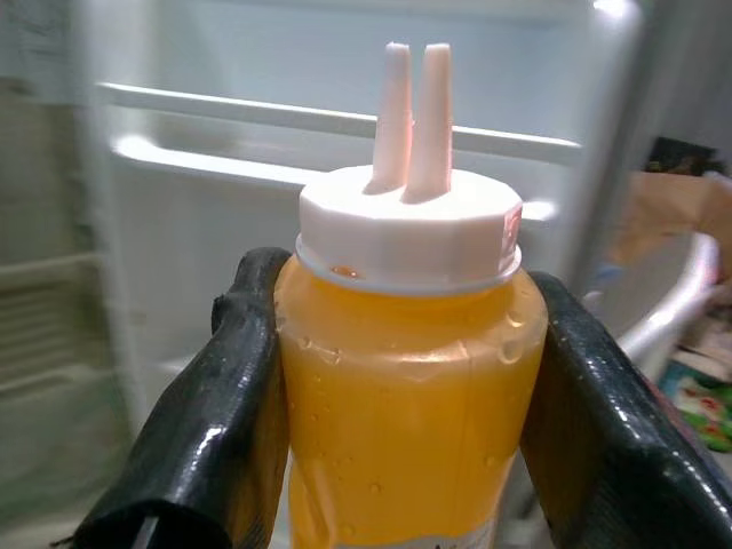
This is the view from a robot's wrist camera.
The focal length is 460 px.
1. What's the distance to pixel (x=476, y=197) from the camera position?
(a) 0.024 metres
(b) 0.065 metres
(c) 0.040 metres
b
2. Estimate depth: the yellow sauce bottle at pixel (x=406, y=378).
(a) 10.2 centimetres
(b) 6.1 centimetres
b
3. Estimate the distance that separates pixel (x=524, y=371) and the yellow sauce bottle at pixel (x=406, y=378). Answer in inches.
0.7 inches
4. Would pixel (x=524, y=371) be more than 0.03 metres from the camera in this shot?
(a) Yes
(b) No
a
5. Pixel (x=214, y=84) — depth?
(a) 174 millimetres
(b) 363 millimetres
b
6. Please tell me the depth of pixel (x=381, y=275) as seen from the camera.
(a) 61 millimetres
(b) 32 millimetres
a
